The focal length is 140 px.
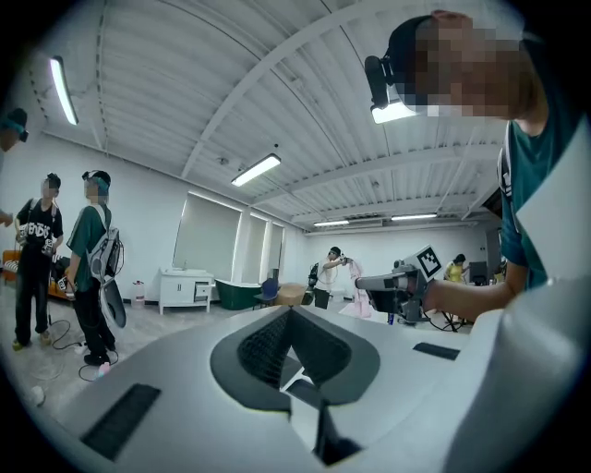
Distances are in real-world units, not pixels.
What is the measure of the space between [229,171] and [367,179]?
2.717 metres

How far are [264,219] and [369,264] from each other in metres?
3.779

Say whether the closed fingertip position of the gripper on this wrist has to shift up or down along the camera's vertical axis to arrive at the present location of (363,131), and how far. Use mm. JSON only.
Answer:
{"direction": "up", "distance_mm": 1347}

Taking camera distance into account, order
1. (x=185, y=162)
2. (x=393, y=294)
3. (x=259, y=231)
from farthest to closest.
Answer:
(x=259, y=231), (x=185, y=162), (x=393, y=294)

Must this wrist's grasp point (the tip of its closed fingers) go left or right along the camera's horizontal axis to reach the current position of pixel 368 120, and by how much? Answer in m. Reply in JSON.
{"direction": "right", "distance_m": 0.872}

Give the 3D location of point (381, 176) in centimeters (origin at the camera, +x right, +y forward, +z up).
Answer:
(164.6, 221.7, 107.3)

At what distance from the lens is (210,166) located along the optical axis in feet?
7.631

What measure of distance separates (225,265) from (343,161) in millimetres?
3537

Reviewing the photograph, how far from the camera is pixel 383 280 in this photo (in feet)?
0.820

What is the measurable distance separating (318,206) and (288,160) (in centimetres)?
198.5

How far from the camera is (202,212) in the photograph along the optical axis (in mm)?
2953

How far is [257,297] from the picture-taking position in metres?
2.791

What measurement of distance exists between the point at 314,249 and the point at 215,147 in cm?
460.1

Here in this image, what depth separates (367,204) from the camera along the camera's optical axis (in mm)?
3368

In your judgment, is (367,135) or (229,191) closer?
(367,135)

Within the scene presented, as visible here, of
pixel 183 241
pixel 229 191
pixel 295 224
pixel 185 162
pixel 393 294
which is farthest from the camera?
pixel 295 224

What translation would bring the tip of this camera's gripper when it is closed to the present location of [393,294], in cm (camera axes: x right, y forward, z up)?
(21.3, 14.2, -7.7)

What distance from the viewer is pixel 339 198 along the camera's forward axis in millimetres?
3287

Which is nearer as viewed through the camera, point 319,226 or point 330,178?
point 330,178

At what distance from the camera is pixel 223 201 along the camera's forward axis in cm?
334.8

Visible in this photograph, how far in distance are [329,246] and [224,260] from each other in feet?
11.751

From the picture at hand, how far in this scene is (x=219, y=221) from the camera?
330.2 cm

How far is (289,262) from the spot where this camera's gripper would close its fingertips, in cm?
495.9

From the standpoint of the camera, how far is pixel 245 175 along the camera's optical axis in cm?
211.1

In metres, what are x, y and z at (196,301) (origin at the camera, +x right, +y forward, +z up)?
(-1.871, 2.222, -1.299)

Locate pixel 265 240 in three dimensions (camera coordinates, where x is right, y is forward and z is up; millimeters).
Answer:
(-901, 4488, -196)
